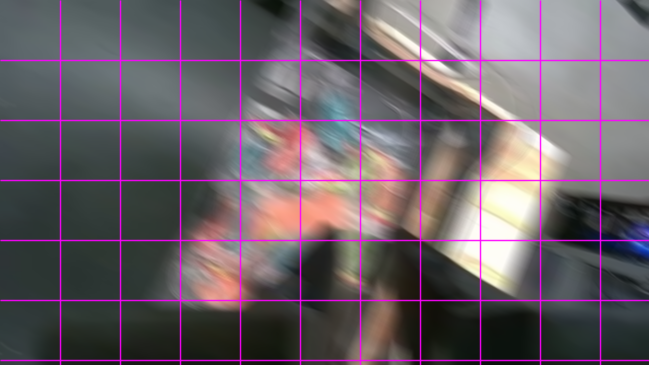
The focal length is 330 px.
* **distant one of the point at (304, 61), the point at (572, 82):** The point at (572, 82)
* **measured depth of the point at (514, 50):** 142.3 cm
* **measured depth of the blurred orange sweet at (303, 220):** 24.7 cm
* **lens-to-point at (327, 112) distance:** 26.1 cm
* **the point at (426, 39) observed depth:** 20.2 cm
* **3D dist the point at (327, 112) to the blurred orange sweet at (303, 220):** 8.7 cm
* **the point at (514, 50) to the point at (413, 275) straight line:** 166.5 cm
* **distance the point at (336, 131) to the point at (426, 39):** 9.3 cm
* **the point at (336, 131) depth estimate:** 26.0 cm
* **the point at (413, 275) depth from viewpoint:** 8.4 cm
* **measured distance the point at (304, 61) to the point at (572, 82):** 181.7 cm
